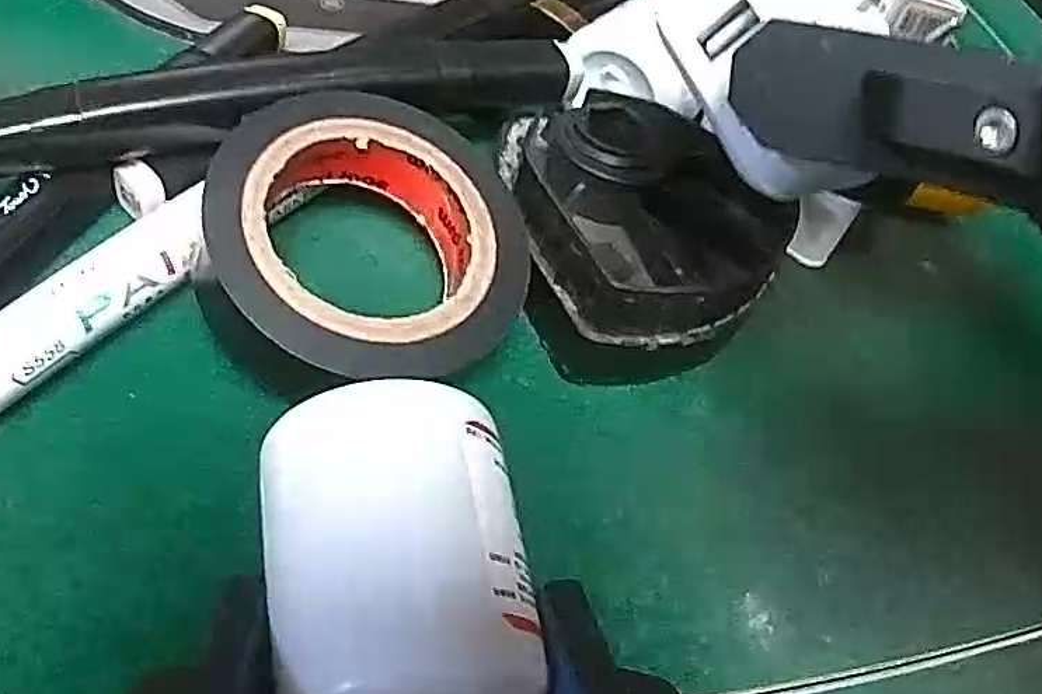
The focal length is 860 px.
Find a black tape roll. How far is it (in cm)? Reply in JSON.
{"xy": [362, 236], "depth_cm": 17.7}
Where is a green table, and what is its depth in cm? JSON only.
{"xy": [835, 505], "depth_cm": 15.5}
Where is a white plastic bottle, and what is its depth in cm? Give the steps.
Location: (390, 569)
Opposite edges: (269, 638), (535, 601)
Span in pixels = sqrt((535 - 269)^2 + (638 - 601)^2) = 269 px
True span: about 3.3 cm
Depth = focal length * true span / span in pixels = 860 * 3.3 / 269 = 10.6 cm
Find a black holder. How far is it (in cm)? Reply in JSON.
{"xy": [620, 236], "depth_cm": 16.0}
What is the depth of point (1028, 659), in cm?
13.9
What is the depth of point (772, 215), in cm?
16.7
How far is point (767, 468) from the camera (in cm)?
15.8
